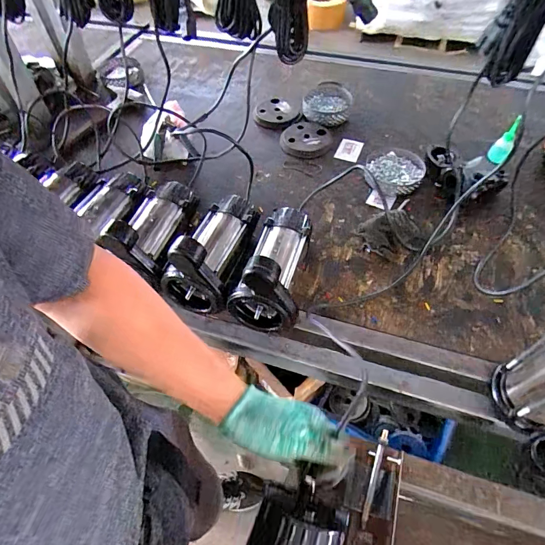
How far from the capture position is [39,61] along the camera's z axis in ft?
3.634

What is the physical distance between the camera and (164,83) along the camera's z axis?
1.161 m

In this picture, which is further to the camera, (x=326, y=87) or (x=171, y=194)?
(x=326, y=87)

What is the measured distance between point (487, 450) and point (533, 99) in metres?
0.966

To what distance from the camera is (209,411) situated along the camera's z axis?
1.398 ft

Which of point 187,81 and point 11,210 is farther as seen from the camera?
point 187,81

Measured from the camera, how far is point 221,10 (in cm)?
66.9

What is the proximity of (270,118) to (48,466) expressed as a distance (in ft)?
3.221

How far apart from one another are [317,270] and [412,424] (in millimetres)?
771

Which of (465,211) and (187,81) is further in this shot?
(187,81)

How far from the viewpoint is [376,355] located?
68.3 centimetres

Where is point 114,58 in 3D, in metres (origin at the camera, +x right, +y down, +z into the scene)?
(-0.489, -0.659, 1.197)

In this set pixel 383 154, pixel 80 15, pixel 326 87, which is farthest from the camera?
pixel 326 87

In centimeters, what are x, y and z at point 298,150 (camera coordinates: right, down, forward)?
(6.7, -30.8, 98.1)

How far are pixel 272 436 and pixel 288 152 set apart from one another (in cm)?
76.6

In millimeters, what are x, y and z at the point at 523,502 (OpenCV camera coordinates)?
(344, 315, 532)

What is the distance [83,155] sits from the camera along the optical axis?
103.6 cm

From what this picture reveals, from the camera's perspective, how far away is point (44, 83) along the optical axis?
1.103 m

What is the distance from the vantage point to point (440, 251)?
31.23 inches

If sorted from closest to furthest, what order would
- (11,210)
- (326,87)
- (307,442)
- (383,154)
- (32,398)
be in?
(32,398)
(11,210)
(307,442)
(383,154)
(326,87)

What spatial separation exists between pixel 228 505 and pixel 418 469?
799mm

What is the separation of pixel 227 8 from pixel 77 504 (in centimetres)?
74.0

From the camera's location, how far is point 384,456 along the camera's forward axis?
0.552 metres
